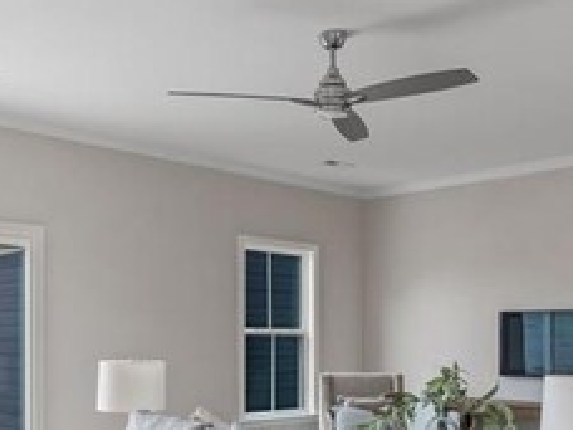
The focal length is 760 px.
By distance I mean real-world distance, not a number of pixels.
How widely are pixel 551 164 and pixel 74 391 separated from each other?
4052 mm

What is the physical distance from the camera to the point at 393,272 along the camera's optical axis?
23.8ft

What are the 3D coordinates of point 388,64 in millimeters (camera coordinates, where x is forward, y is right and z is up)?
(4089, 548, 769)

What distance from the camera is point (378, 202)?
7522 millimetres

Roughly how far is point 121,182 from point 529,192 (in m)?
3.26

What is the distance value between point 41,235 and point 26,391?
3.45 ft

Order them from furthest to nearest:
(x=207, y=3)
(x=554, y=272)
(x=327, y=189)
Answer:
(x=327, y=189), (x=554, y=272), (x=207, y=3)

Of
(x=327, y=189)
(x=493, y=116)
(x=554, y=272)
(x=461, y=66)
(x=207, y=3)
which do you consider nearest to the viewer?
(x=207, y=3)

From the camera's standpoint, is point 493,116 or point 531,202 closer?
point 493,116

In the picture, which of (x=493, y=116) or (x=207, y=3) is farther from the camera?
(x=493, y=116)

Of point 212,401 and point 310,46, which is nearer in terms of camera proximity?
point 310,46

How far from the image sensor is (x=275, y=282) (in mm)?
7013

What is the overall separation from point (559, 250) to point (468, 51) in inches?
106

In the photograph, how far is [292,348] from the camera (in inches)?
276

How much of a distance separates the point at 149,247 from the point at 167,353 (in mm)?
820

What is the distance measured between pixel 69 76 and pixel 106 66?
309 millimetres

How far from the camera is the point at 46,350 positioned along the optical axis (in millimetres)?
5233

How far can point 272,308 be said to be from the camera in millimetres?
6936

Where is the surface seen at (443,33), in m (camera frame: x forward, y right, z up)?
(3.69, 0.76, 0.84)

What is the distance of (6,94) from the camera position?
4.83 metres

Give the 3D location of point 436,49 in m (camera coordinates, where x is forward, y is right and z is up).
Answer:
(3.87, 0.76, 0.81)

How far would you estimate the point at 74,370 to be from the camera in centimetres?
536

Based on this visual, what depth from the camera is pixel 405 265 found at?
715 centimetres
